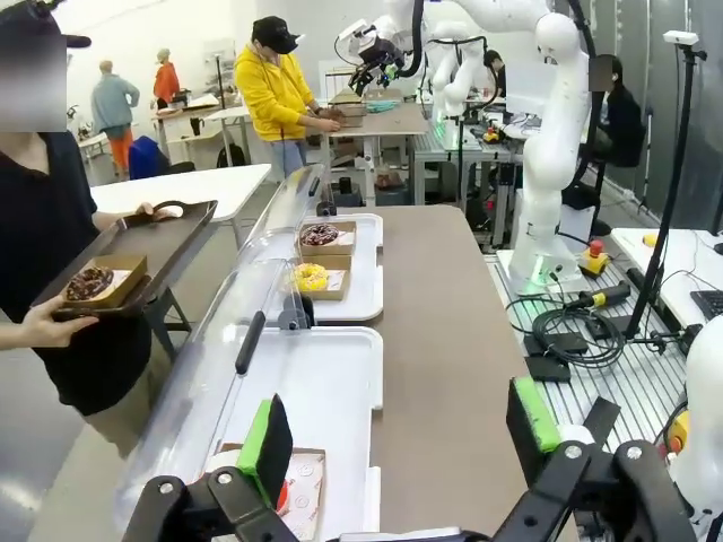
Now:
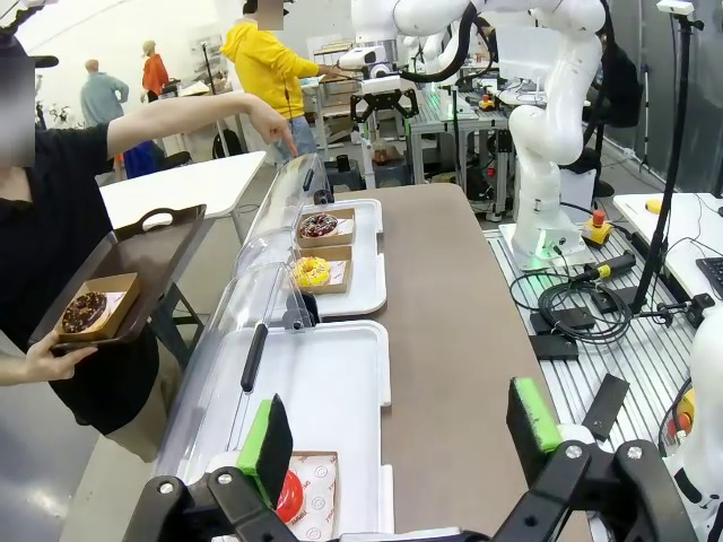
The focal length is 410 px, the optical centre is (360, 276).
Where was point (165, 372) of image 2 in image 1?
[154, 364]
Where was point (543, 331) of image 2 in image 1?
[536, 353]
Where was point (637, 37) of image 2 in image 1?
[644, 79]
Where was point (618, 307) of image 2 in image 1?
[611, 334]
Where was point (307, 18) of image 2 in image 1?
[319, 42]
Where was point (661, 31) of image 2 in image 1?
[667, 73]
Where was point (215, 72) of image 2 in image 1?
[226, 86]
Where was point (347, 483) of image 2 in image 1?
[333, 483]
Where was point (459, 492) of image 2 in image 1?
[447, 499]
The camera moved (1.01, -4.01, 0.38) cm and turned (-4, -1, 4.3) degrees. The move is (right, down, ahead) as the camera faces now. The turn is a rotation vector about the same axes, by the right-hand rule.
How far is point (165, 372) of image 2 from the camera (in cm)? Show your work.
Same point in image 1: (154, 364)
Lens distortion: too large to triangulate
Estimated depth ≈ 92.3 cm
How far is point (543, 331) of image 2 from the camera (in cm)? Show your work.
Same point in image 1: (536, 353)
Lens distortion: too large to triangulate
Estimated depth ≈ 84.3 cm
